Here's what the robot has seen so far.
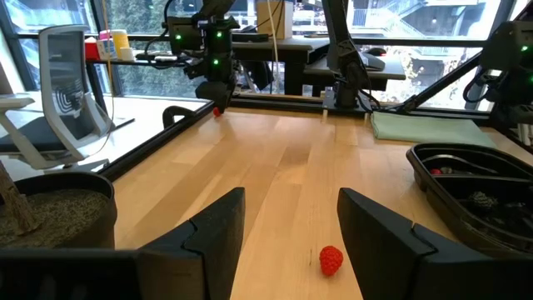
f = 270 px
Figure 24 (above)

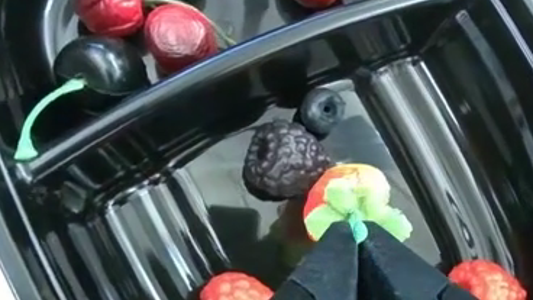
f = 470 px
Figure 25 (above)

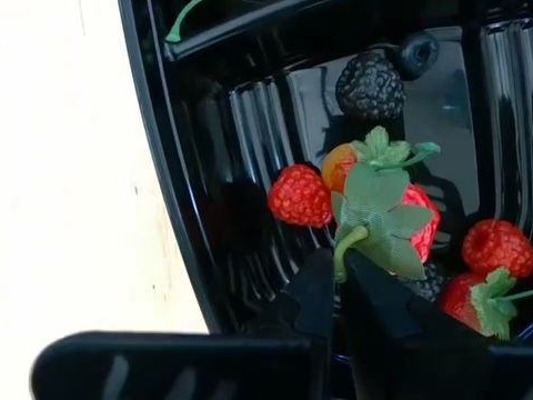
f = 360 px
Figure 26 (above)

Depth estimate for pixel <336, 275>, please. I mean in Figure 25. 75 millimeters.
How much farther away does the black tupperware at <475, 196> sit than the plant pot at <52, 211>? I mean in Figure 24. 130 millimeters.
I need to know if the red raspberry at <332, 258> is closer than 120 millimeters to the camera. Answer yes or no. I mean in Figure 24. No.
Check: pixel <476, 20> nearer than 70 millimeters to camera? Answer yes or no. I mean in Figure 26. No.
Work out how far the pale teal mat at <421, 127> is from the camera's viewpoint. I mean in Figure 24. 645 millimeters.
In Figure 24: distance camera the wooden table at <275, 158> 525 millimeters.
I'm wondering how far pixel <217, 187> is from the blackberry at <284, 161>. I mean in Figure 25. 29 millimeters.
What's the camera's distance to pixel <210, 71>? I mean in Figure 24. 610 millimeters.
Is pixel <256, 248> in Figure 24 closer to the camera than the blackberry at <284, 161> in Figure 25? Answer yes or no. No.
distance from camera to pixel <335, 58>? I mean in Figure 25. 160 millimeters.
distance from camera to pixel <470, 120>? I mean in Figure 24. 678 millimeters.
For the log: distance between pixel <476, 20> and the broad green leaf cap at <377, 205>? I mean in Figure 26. 92 millimeters.
